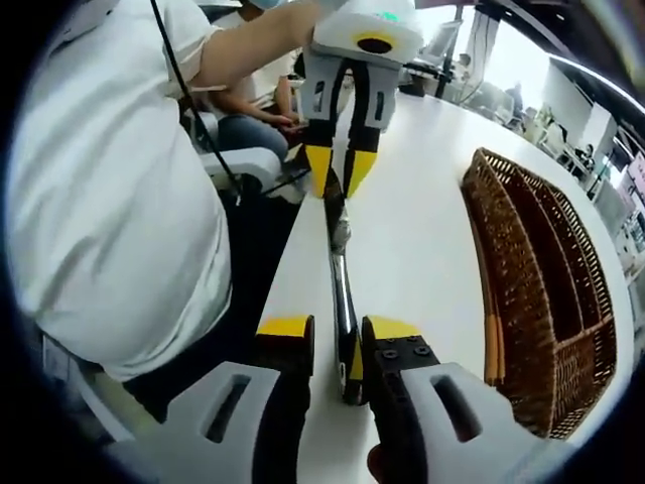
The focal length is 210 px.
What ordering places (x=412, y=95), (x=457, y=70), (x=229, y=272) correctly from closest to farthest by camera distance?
(x=229, y=272) < (x=412, y=95) < (x=457, y=70)

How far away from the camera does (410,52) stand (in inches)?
4.26

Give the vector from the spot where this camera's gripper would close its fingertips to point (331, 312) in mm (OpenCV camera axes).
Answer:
(-13, 0, 3)

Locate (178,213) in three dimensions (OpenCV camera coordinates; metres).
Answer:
(-0.146, -0.013, 0.164)

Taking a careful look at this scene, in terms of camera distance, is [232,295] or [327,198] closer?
[327,198]

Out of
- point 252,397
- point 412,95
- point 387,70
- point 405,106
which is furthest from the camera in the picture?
point 412,95

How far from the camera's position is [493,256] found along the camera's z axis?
0.530 ft

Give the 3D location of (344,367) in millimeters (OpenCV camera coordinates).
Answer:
(6, 84, 107)

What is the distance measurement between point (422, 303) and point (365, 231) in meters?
0.07

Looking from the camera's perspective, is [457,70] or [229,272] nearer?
[229,272]

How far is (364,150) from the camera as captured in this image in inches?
6.91

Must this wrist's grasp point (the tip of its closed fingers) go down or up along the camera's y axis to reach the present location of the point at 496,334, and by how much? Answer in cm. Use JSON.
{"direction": "down", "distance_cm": 2.9}

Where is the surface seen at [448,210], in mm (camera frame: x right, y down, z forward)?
(125, -18, 207)

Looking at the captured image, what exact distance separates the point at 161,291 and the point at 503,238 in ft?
1.02

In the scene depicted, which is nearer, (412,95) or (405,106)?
(405,106)

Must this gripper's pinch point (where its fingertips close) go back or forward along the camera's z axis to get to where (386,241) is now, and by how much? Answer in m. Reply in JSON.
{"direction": "forward", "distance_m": 0.045}

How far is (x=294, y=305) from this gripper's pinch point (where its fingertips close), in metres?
0.04

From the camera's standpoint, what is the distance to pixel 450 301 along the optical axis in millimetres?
140

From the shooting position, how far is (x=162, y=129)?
137 millimetres

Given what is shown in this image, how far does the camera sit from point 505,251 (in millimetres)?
146

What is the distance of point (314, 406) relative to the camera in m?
0.09

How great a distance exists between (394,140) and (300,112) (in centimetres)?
18.6

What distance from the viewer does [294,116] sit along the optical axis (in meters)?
0.76

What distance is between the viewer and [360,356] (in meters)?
0.11

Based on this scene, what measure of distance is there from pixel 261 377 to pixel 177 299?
16.4 centimetres

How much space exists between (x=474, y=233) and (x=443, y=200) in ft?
0.17

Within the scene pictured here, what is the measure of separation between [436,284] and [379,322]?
77mm
